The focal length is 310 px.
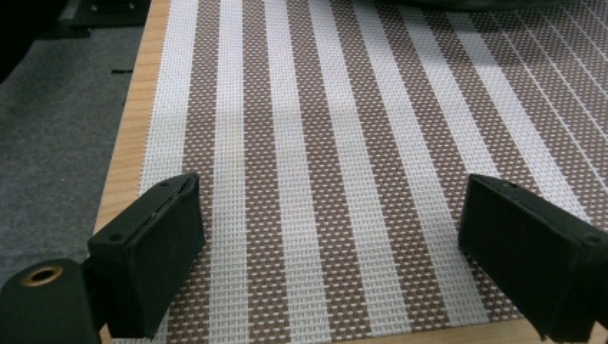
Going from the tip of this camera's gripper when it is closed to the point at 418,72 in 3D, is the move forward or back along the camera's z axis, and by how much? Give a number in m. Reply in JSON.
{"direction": "forward", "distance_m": 0.022}

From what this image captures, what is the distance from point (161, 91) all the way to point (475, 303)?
0.450ft

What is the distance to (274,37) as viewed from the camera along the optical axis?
0.480 ft

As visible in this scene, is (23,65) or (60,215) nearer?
(60,215)

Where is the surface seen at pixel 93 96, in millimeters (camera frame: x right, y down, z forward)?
(-680, -244, 998)

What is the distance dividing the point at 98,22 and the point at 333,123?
4.646 feet

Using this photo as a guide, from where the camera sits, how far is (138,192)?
0.108 metres

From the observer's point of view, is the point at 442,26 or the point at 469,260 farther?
the point at 442,26

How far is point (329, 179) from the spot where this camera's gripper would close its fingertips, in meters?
0.006

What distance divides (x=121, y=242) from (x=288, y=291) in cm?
5.0

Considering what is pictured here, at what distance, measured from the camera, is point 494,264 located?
76 millimetres

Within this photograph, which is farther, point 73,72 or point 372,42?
point 73,72

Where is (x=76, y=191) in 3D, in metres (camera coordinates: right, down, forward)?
(-0.612, 0.051, 0.830)

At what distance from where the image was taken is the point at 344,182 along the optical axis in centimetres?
10.9

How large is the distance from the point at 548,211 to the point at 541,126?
0.074 m

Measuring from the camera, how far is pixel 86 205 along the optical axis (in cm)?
81.0

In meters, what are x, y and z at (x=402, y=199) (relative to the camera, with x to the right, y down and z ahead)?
(0.033, 0.009, 0.106)

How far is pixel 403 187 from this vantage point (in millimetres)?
108

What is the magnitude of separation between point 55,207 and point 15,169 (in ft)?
0.638

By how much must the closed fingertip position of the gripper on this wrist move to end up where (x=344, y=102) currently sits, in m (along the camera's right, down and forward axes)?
(0.007, -0.036, 0.013)

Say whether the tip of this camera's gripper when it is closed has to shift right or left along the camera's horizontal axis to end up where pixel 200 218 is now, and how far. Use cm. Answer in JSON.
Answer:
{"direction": "left", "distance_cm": 3.8}

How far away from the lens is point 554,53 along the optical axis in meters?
0.141

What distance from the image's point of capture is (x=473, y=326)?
0.087m

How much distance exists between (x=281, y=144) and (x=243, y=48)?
57mm

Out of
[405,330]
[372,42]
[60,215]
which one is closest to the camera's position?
[405,330]

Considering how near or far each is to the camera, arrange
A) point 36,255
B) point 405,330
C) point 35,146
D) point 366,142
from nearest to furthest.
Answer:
point 405,330
point 366,142
point 36,255
point 35,146

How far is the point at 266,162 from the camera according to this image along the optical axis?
4.45 inches
